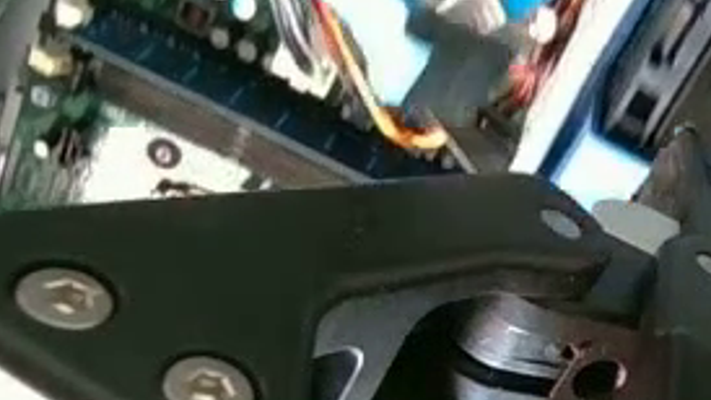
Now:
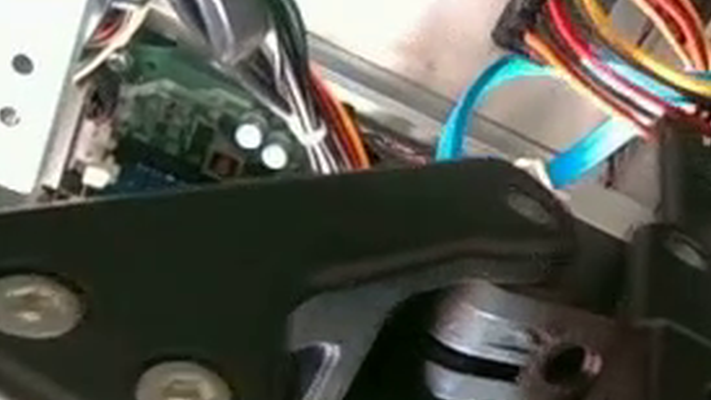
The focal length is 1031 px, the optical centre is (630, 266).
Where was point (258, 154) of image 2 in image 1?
[228, 4]
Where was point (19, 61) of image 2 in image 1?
out of view
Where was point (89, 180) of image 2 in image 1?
[62, 20]
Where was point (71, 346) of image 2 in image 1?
on the gripper
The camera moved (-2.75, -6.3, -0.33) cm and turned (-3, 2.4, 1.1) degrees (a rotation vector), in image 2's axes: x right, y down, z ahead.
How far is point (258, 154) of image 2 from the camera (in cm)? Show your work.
Match in image 1: (228, 4)
Lens distortion: small
Without the rotation = (228, 4) rotated by (3, -2.4, -1.1) degrees = (165, -51)
Disparity in y = -51 − 154 = -205 px
Pixels from centre = -51 − 266 = -317 px
Depth = (focal length × move down − pixels from centre × move ahead) ÷ disparity = (1031 × (-6.3) − (-317) × (-0.33)) ÷ (-205) = (-6495.3 − 104.61) ÷ (-205) = -6599.91 ÷ (-205) = 32.2 cm
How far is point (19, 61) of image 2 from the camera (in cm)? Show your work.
Match in image 1: out of view, so can't triangulate
Estimated depth ≈ 15.6 cm
